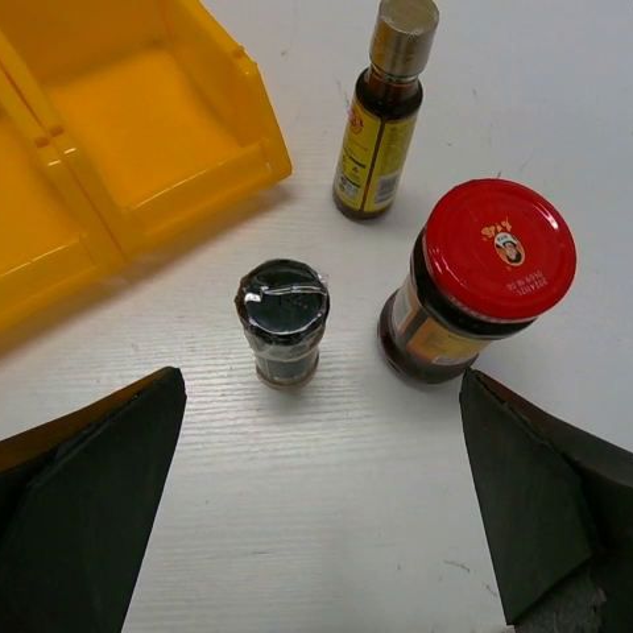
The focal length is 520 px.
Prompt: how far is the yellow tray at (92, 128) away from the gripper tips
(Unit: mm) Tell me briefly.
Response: Something like 315 mm.

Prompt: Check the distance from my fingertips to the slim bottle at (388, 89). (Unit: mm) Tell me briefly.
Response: approx 179 mm

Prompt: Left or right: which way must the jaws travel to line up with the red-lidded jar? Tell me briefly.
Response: Looks like right.

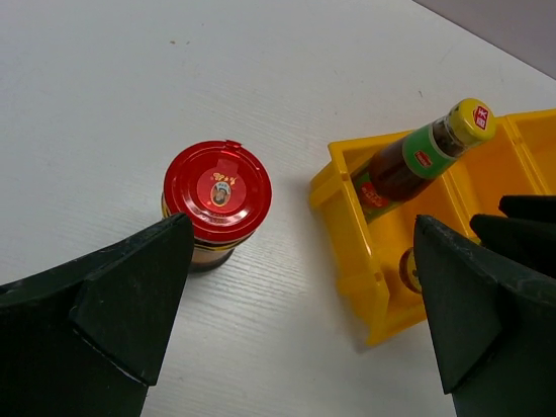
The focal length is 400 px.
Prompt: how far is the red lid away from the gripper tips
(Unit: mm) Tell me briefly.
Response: Something like 109 mm.

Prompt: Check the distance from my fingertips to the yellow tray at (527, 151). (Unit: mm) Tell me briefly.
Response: approx 396 mm

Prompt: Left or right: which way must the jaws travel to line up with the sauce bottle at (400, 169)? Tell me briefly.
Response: Looks like right.

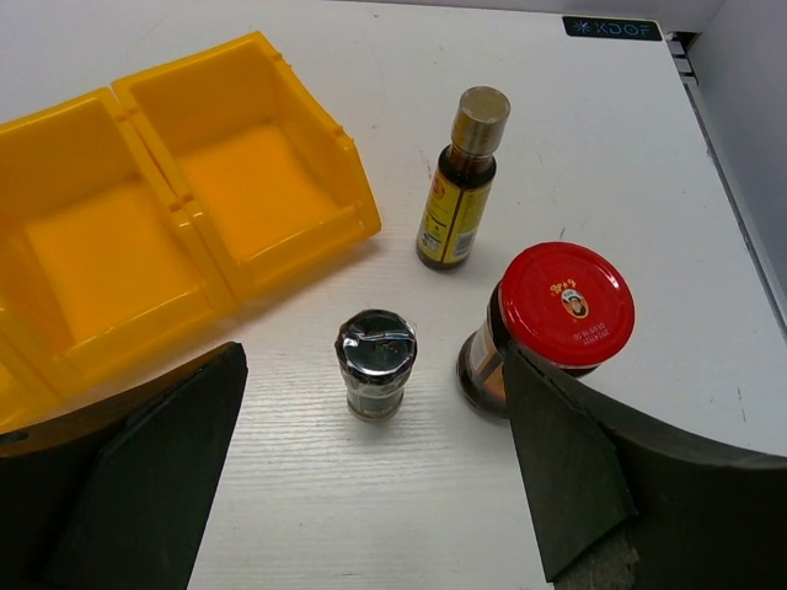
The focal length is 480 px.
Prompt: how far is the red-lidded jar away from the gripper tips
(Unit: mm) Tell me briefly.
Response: Something like 119 mm.

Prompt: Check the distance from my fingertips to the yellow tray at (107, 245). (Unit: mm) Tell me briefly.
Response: approx 318 mm

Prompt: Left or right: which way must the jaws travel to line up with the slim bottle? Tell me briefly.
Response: Looks like right.

